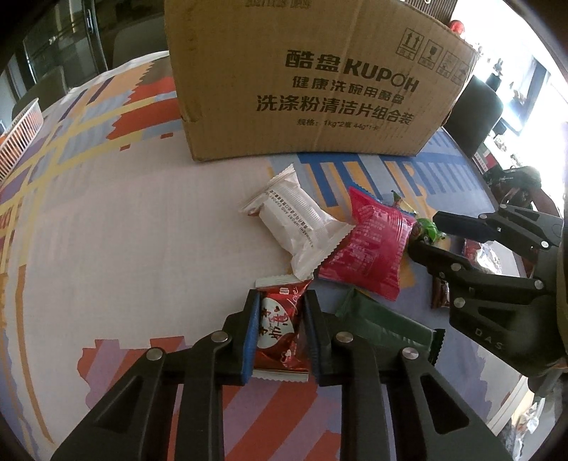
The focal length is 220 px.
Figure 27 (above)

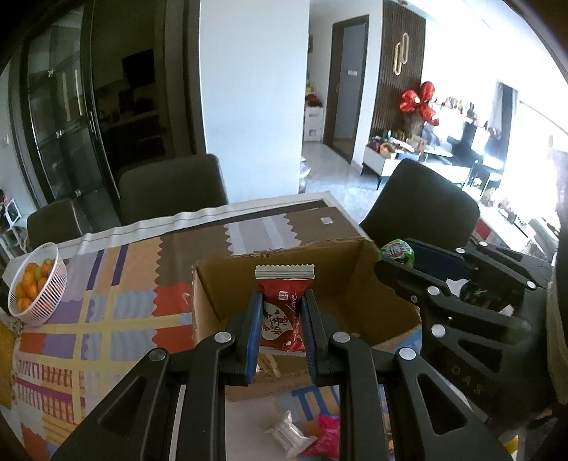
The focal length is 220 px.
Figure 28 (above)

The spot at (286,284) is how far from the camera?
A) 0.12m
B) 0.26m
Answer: A) 0.12m
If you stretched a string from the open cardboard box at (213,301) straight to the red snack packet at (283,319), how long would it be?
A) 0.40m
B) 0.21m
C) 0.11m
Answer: B) 0.21m
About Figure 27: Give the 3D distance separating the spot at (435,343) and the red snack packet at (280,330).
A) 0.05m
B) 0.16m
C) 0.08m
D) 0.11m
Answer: D) 0.11m
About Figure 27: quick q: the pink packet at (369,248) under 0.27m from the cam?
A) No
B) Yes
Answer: B) Yes
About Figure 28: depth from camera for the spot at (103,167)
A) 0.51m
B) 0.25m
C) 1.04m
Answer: C) 1.04m
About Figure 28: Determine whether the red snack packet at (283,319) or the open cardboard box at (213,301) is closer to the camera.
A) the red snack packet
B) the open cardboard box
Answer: A) the red snack packet
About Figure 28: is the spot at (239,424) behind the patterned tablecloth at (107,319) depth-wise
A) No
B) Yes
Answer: A) No
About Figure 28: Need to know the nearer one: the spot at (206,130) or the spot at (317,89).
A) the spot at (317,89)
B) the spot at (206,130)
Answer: B) the spot at (206,130)
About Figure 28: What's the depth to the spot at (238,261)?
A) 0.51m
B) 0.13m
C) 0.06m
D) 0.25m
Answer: D) 0.25m
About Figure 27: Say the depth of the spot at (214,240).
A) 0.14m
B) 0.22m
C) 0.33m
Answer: A) 0.14m
